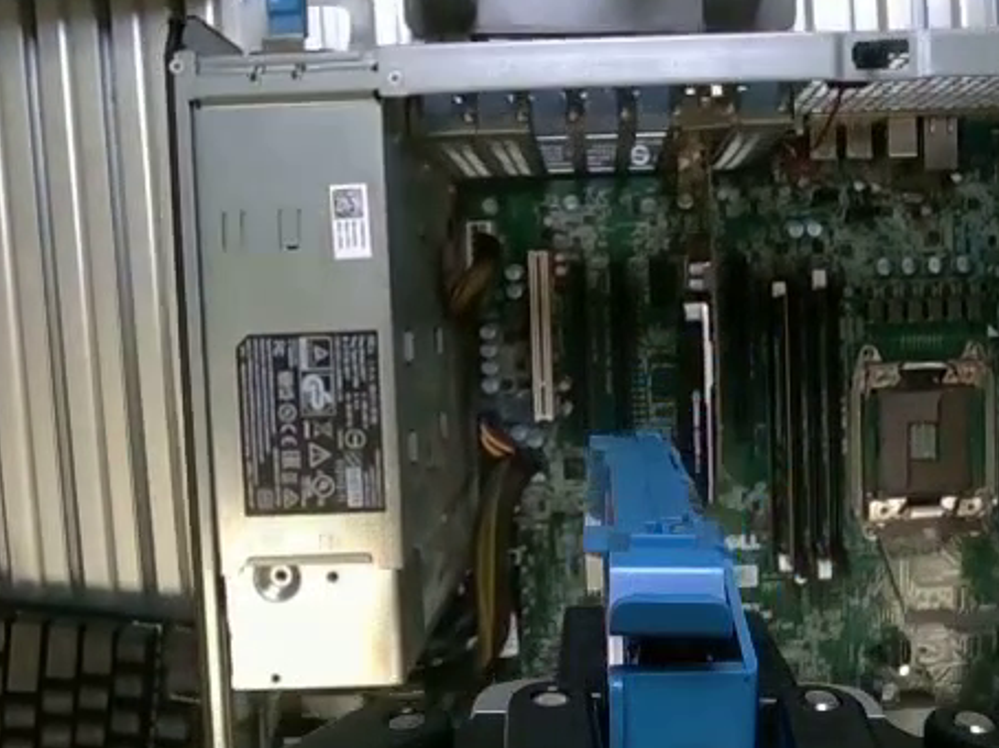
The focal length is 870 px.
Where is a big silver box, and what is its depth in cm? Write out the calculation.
Position in the image: (333, 595)
Endpoints: (310, 70), (346, 688)
Apparent size = sqrt((346 - 310)**2 + (688 - 70)**2) = 619 px
True size ~ 21.8 cm
Depth = focal length * true size / apparent size = 870 * 21.8 / 619 = 30.6 cm
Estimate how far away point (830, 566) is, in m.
0.442
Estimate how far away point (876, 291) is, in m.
0.451
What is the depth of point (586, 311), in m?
0.448
